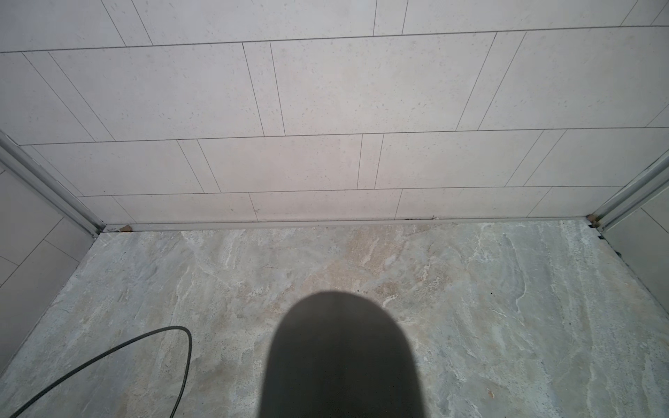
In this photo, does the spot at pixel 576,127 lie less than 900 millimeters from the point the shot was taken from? Yes.
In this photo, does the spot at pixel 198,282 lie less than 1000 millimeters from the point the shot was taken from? Yes.
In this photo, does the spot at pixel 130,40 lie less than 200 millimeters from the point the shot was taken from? No.
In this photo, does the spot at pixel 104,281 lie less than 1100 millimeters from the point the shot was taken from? Yes.
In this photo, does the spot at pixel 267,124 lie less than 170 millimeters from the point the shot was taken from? No.
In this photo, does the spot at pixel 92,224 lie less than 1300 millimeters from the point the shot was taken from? Yes.
